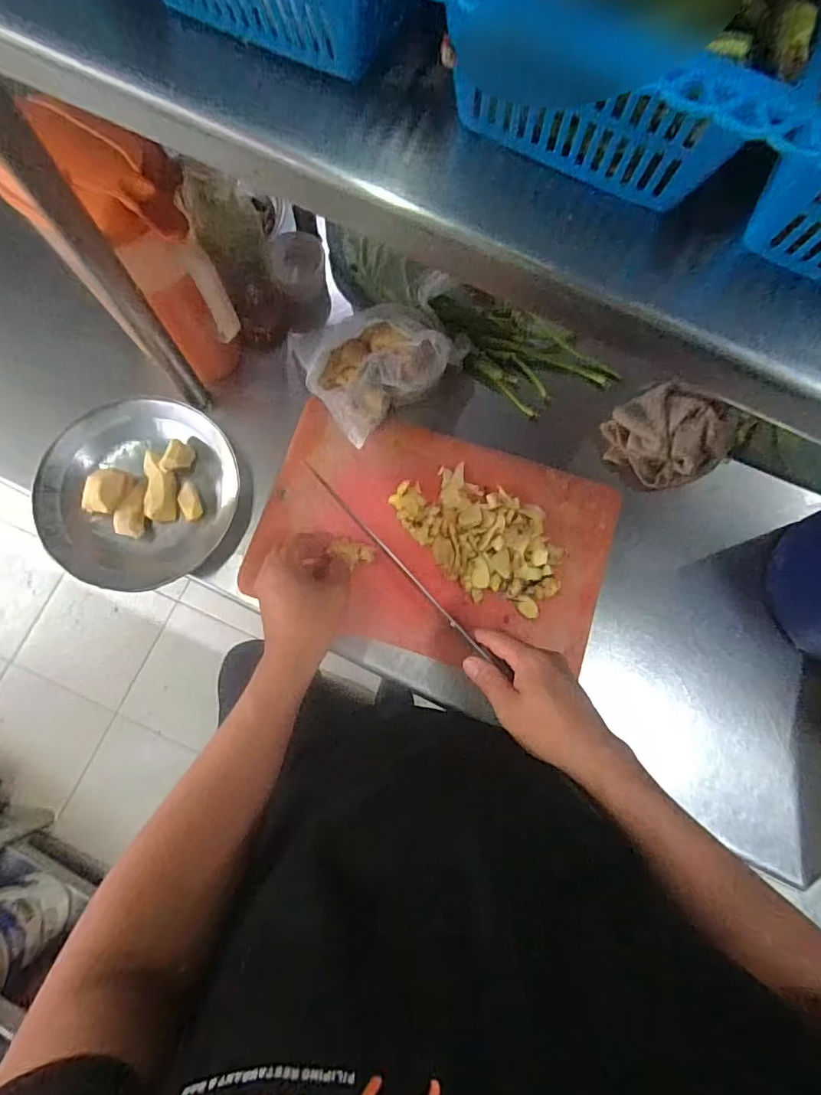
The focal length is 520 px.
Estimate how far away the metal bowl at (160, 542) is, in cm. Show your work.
Edge pixels: (32, 495), (240, 495)
Physical size: about 21.6 cm
Size in pixels = 240 - 32 = 208 px
Depth = focal length * physical size / size in pixels = 520 * 21.6 / 208 = 54.0 cm
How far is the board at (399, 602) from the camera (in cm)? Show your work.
Edge pixels: (271, 494), (599, 598)
Physical size: about 36.1 cm
Size in pixels = sqrt((599 - 271)^2 + (598 - 494)^2) = 344 px
Depth = focal length * physical size / size in pixels = 520 * 36.1 / 344 = 54.6 cm
